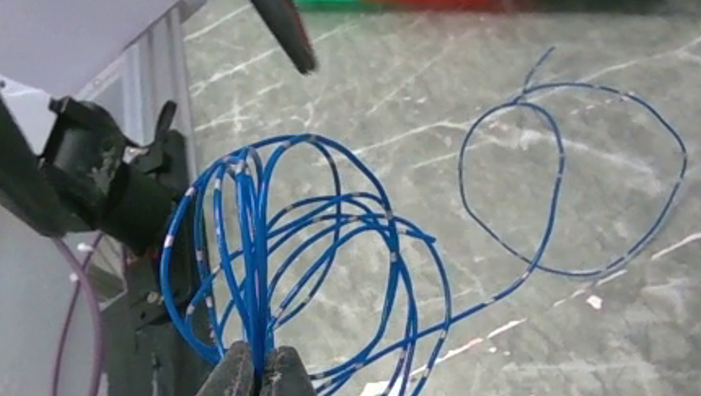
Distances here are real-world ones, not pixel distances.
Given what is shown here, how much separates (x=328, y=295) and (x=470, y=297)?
107 mm

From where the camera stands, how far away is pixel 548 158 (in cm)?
44.3

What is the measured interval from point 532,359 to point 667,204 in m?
0.108

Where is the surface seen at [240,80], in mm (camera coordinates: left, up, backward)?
(105, 109, -673)

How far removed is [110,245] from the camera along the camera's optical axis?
659 millimetres

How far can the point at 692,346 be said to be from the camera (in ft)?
1.137

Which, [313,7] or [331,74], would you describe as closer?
[331,74]

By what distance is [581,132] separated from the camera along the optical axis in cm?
44.0

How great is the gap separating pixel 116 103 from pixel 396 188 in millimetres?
423

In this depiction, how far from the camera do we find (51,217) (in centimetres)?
20.0

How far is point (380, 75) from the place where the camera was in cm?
56.5

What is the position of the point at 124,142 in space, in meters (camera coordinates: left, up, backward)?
(0.180, 0.044, -0.555)

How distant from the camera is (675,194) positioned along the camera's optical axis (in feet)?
1.279

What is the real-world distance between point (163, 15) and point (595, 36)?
51.5 cm

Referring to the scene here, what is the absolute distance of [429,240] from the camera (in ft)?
1.480

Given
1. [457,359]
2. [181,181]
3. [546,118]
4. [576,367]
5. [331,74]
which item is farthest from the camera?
[181,181]

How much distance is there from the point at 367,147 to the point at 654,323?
245 millimetres

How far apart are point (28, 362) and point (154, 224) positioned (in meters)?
0.208

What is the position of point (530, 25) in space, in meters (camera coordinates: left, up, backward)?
(-0.120, 0.115, -0.503)

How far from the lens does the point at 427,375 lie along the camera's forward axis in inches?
16.35

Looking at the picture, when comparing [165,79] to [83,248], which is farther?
[165,79]

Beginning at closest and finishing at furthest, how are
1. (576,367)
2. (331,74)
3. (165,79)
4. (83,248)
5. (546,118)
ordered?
(576,367), (546,118), (331,74), (83,248), (165,79)

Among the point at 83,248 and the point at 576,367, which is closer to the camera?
the point at 576,367
